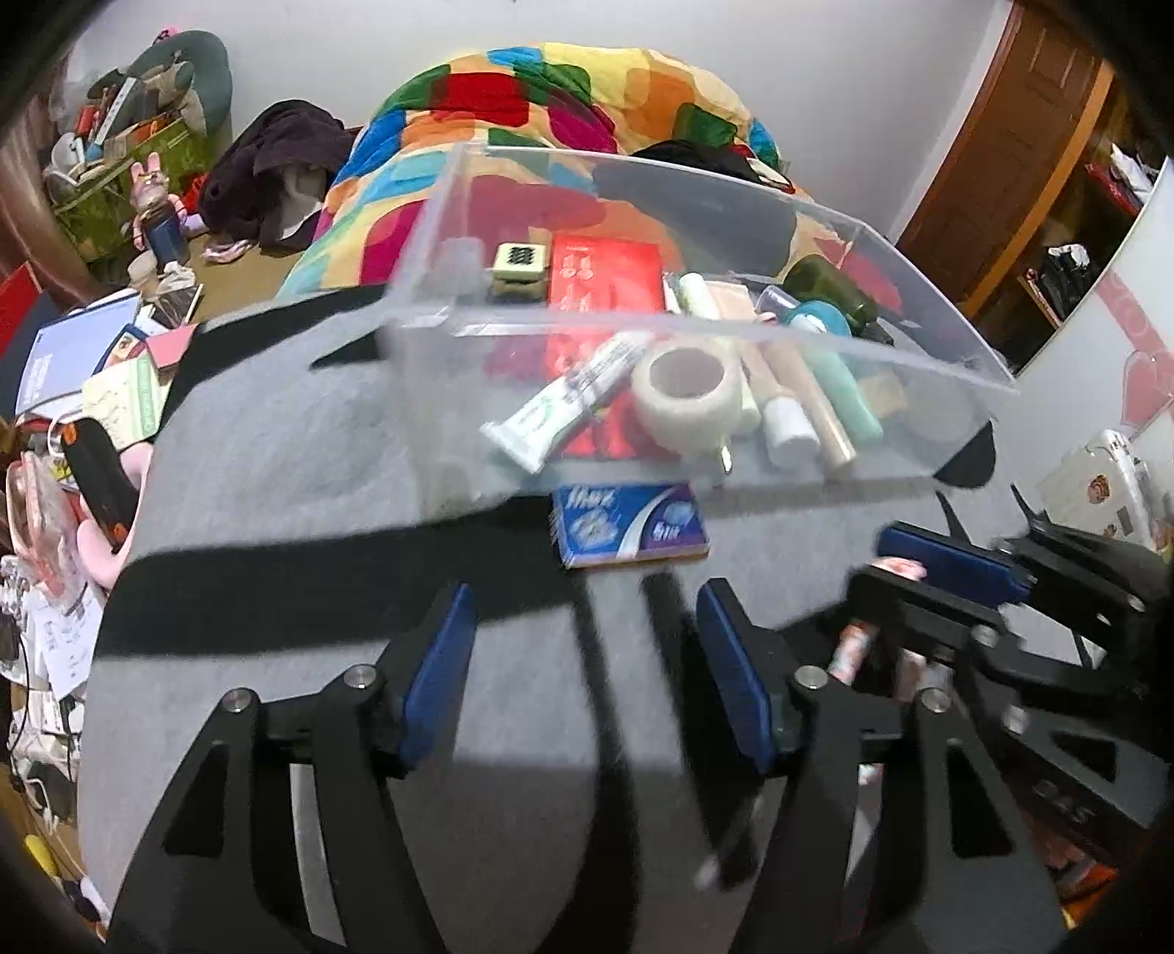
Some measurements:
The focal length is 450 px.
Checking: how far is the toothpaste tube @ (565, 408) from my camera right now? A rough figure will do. 11 cm
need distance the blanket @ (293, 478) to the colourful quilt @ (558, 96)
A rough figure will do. 76 cm
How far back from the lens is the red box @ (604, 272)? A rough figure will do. 20 cm
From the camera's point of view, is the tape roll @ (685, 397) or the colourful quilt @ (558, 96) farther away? the colourful quilt
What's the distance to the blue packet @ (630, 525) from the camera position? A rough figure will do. 14 cm
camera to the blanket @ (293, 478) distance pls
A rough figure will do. 13 cm
